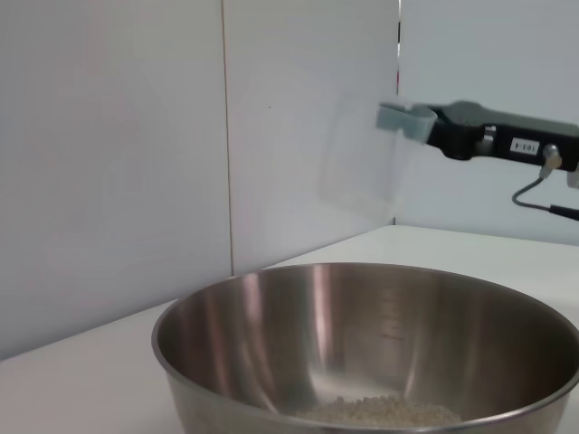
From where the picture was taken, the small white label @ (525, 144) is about 0.471 metres away.
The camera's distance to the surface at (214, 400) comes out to 0.226 metres.
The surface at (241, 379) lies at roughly 0.358 metres from the camera.
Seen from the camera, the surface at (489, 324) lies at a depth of 0.349 metres.
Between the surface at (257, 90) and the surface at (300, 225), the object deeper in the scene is the surface at (300, 225).
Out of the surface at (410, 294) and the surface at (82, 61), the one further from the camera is the surface at (82, 61).
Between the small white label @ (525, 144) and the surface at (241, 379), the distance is 0.308 metres.
